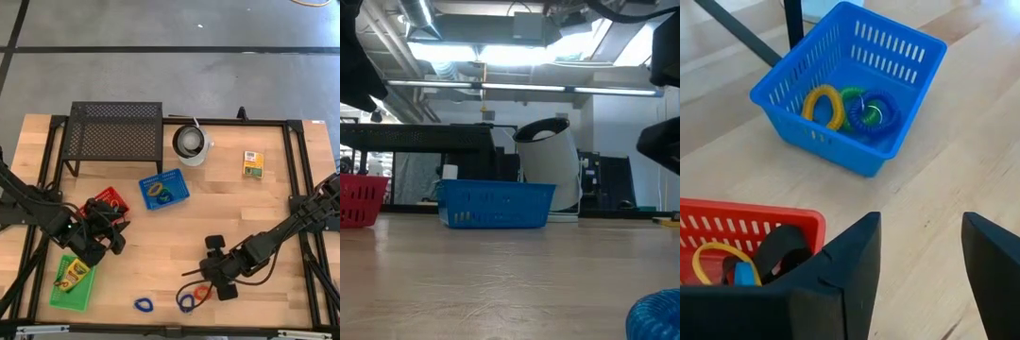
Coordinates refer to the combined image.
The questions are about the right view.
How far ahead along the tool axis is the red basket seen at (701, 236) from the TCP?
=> 7.0 centimetres
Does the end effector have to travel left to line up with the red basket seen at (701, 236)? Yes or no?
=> yes
